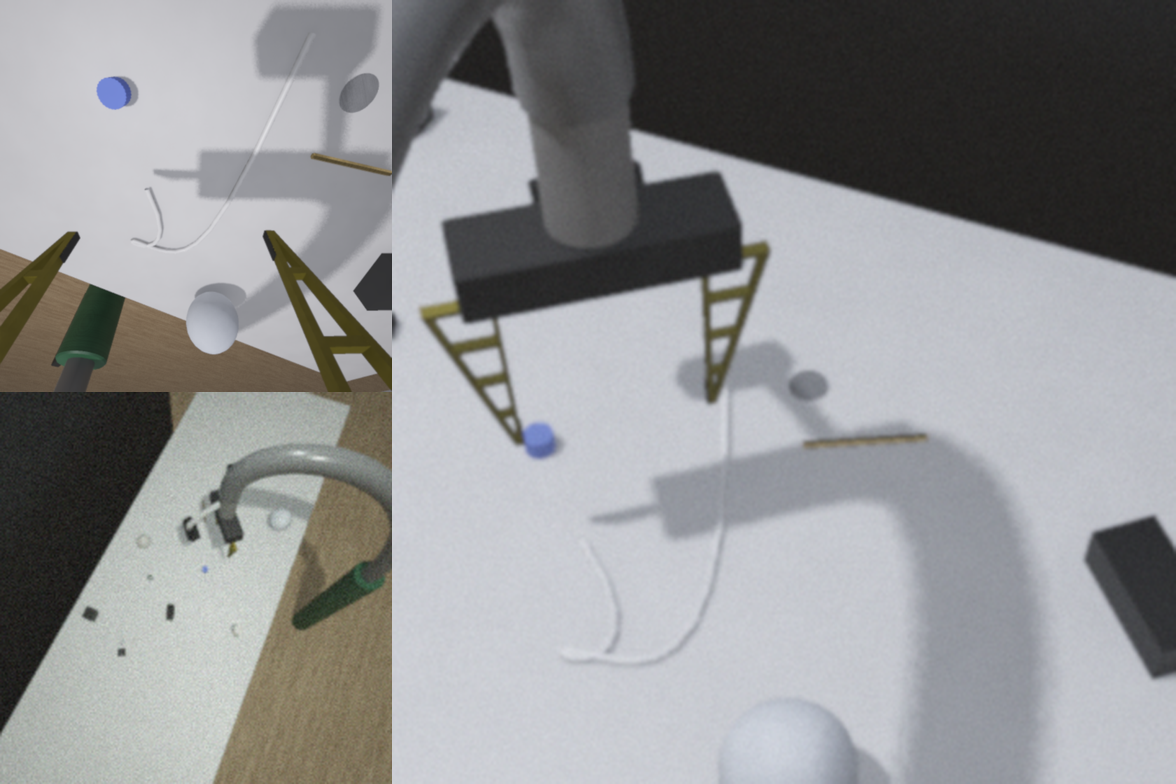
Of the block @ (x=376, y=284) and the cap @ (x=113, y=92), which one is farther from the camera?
The block is deeper.
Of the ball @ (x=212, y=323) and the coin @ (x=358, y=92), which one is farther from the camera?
The ball is deeper.
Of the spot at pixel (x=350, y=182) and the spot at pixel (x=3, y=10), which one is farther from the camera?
The spot at pixel (x=350, y=182) is deeper.
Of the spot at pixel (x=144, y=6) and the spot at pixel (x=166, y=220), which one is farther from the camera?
The spot at pixel (x=166, y=220) is deeper.
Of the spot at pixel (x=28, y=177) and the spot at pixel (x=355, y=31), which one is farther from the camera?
The spot at pixel (x=28, y=177) is deeper.
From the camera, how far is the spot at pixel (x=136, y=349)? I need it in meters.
Looks like 1.882 m.
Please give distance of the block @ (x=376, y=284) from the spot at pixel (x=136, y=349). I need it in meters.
Looks like 2.275 m.
